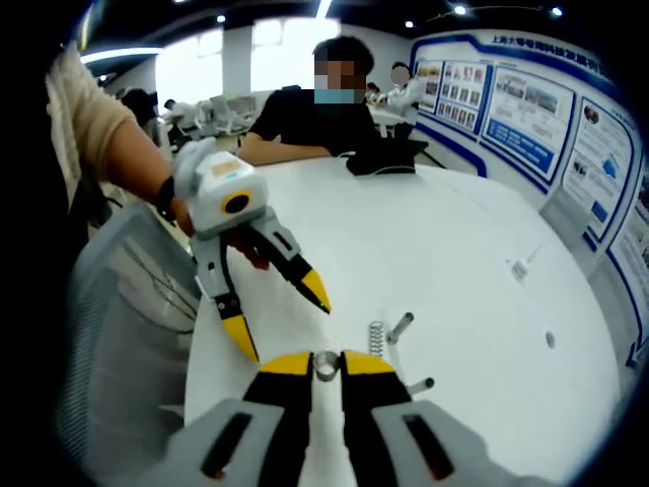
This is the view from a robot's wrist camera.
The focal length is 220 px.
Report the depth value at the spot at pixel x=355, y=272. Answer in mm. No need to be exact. 316 mm
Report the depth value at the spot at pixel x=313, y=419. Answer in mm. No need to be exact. 168 mm
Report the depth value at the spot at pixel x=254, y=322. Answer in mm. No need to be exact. 245 mm
